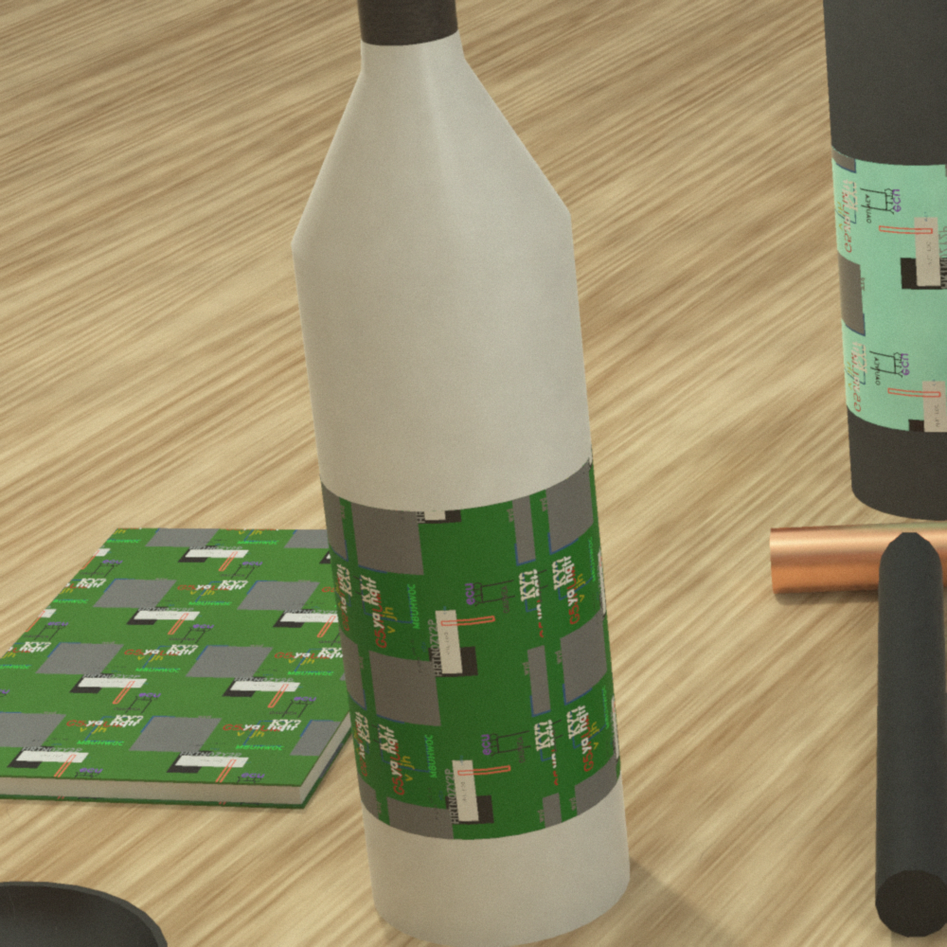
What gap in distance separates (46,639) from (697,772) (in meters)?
0.29

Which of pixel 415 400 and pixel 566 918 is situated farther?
pixel 566 918

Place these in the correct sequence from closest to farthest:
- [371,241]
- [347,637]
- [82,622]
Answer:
[371,241] → [347,637] → [82,622]

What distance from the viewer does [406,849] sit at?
1.03 m

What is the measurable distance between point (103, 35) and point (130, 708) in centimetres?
119.8

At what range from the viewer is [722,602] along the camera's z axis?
1.27 m

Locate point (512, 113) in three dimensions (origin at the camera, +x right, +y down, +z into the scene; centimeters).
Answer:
(2.5, -22.9, 200.7)

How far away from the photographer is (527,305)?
0.96 m

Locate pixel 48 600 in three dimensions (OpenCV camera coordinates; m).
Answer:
(-0.180, 0.054, 1.342)

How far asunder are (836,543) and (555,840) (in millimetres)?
275

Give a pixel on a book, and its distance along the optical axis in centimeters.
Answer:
[181, 674], 123.3 centimeters

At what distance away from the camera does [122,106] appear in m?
2.12

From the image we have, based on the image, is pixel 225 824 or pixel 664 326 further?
pixel 664 326

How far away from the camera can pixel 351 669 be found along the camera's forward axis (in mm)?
1025

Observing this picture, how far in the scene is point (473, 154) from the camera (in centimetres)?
95.7

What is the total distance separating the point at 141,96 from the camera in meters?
2.14

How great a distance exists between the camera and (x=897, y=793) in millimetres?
1054

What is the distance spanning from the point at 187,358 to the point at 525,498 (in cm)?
66.2
